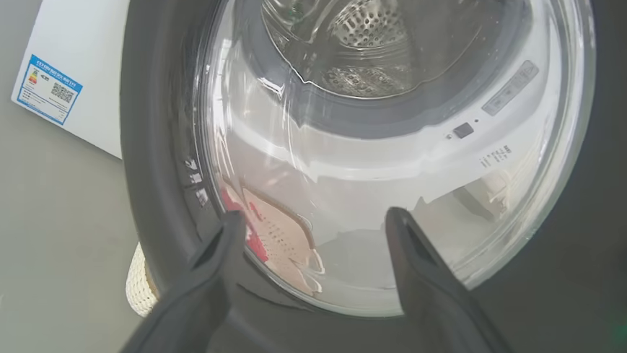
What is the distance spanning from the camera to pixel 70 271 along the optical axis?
49.7 cm

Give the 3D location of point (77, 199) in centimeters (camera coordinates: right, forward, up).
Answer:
(-36.1, 53.8, -3.5)

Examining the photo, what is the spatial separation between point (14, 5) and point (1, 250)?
0.42 metres

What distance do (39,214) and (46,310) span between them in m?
0.13

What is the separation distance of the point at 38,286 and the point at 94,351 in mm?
115

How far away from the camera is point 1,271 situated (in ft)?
1.45

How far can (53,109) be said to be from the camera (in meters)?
0.51

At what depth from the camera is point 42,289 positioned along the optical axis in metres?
0.47

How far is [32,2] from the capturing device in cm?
59.2

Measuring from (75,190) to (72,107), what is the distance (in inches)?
5.00

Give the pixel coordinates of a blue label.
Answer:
(50, 89)

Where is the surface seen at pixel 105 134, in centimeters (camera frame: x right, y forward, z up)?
(-32.6, 54.8, 6.6)

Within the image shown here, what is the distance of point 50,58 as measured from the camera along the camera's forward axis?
442 mm

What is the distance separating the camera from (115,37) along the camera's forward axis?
41.2 cm

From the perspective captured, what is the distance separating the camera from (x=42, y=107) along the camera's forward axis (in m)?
0.51
